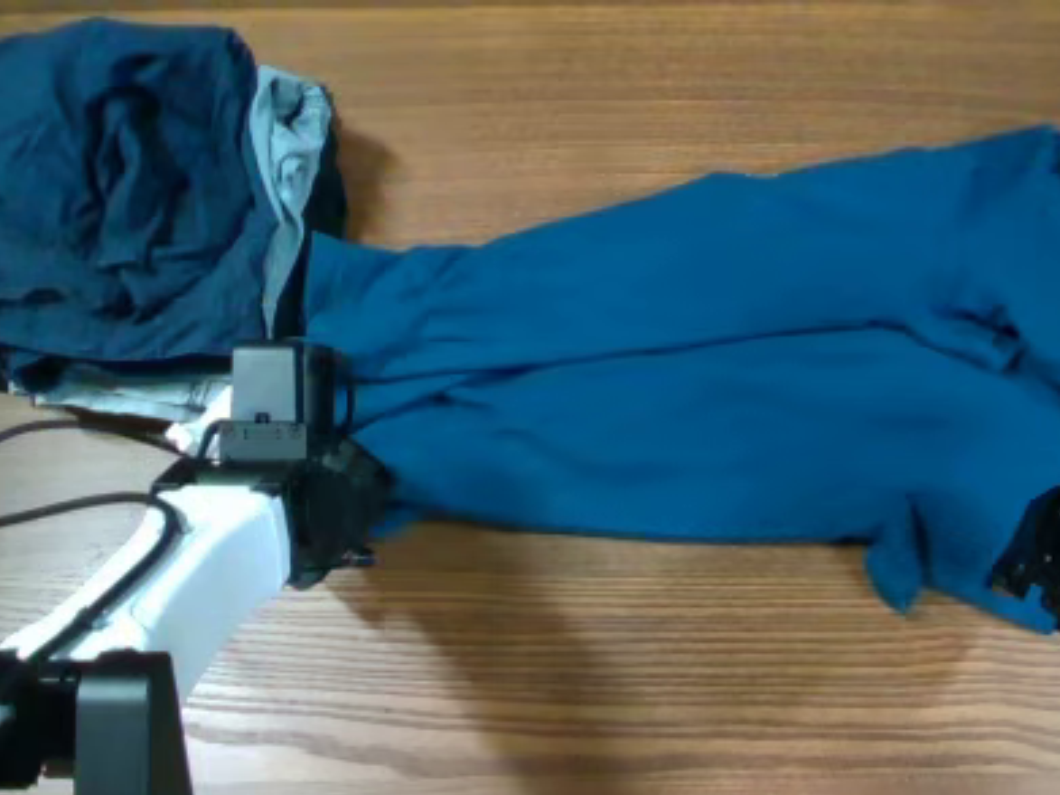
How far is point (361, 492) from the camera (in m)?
0.83
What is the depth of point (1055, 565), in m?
0.74
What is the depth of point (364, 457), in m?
0.83
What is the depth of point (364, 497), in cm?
83.2
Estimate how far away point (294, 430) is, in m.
0.71
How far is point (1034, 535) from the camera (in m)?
0.75
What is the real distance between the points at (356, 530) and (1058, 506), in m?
0.45
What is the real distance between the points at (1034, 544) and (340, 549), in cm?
44.7
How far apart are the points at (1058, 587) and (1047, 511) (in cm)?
4.7
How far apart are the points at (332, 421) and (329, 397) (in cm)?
1.5
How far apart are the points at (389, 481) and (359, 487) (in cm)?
2.0
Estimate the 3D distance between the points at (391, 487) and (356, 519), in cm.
3.2
